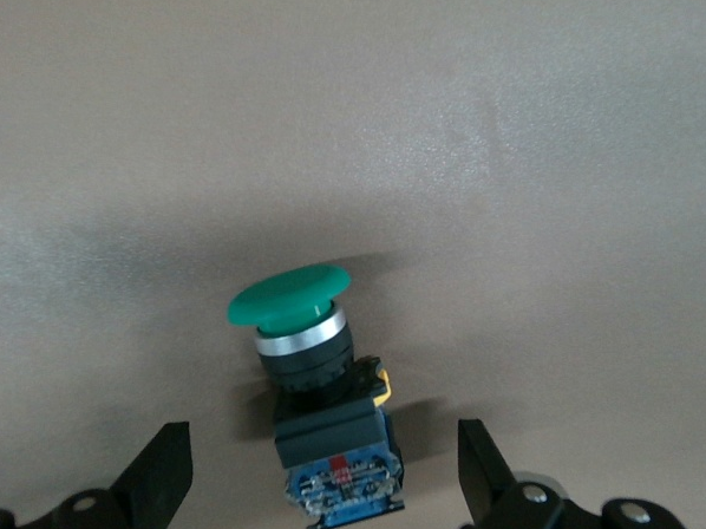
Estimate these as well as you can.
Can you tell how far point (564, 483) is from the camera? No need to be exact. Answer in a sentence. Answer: That's 7 inches.
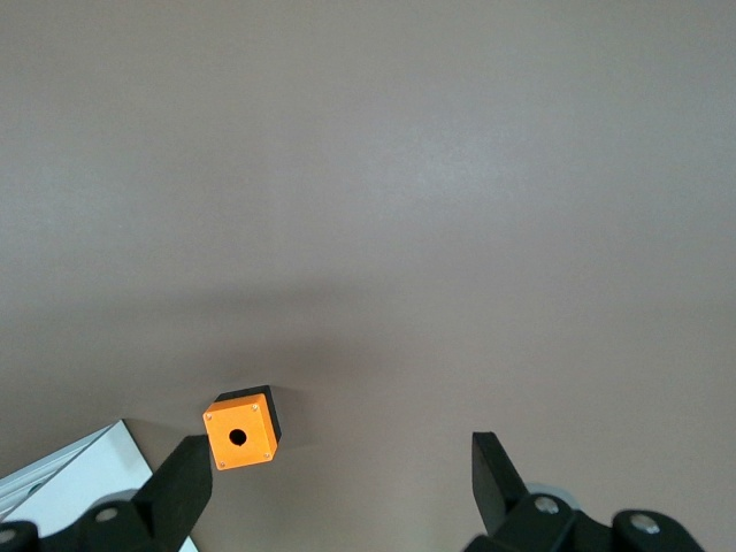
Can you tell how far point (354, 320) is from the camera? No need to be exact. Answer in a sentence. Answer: That's 23 inches.
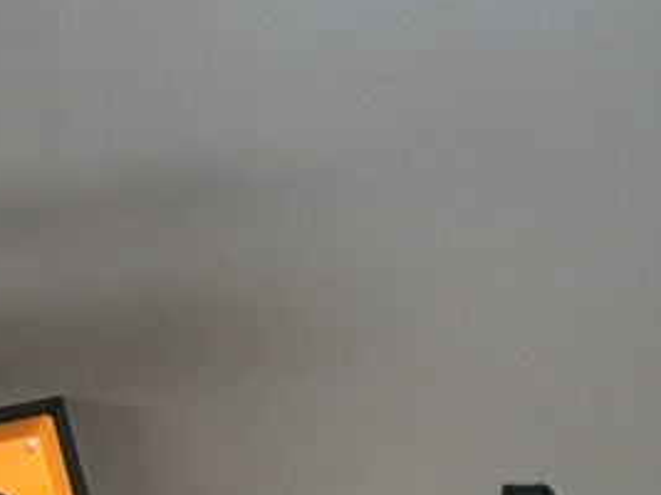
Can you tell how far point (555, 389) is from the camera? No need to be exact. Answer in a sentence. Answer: That's 25 inches.
